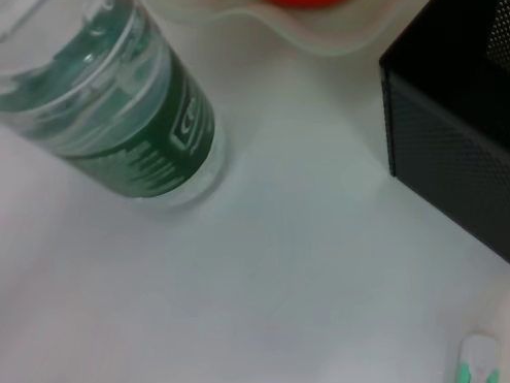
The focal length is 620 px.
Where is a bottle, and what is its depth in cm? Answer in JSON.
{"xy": [113, 114], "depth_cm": 20.5}
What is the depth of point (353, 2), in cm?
31.5
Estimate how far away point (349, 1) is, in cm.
31.6
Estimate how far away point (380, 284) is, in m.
0.272
